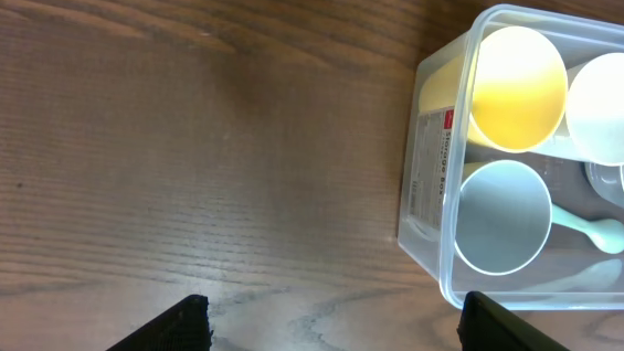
Out of the spot at 262,112 and the spot at 602,206, closest to the camera is the spot at 262,112.
In the real scene, the spot at 554,188 and the spot at 320,161 are separated by 0.234 m, point to point.
From where the picture was taken, the spot at 320,161 is about 0.293 m away.
Looking through the camera, the spot at 326,91 is about 0.288 m away.
Measured in 3D, the distance from the spot at 472,66 to the spot at 262,112 is 0.151 m.
The Euclidean distance from the spot at 88,248 to the spot at 326,91 measures 0.213 m.
From where the picture was taken, the spot at 554,188 is about 0.335 m away.
